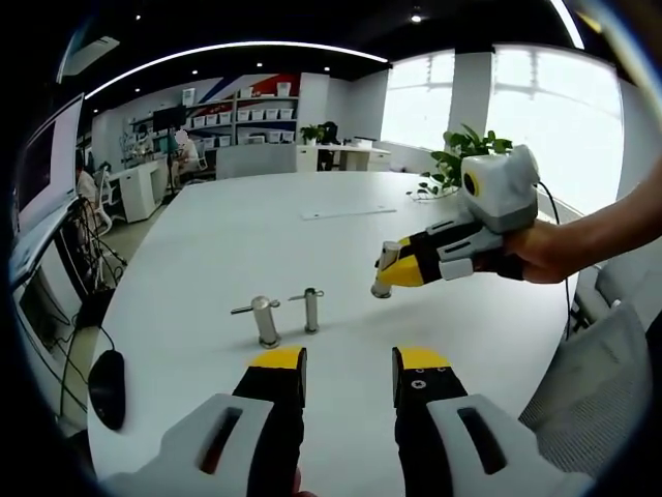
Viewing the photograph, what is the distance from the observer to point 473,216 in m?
0.214

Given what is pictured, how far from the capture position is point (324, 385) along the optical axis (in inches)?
7.64

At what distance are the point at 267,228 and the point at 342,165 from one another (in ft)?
12.119

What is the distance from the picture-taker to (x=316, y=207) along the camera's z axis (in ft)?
2.042

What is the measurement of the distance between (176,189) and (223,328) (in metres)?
4.015

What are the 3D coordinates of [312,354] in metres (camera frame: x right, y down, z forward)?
(-0.037, 0.115, 0.226)

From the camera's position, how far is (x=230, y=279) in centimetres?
31.8

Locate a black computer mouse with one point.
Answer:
(107,386)

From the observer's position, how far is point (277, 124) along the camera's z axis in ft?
13.988

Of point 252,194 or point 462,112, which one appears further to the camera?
point 462,112

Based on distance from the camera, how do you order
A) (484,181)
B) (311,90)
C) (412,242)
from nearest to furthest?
1. (484,181)
2. (412,242)
3. (311,90)

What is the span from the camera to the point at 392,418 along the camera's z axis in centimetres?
16.4

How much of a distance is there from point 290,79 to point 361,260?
18.660 ft

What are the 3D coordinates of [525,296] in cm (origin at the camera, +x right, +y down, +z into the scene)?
(37.8, 9.2, 33.6)

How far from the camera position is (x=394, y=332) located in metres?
0.264

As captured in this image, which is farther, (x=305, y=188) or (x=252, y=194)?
(x=305, y=188)

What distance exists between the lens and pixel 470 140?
70.4 centimetres

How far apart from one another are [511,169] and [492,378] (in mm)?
240
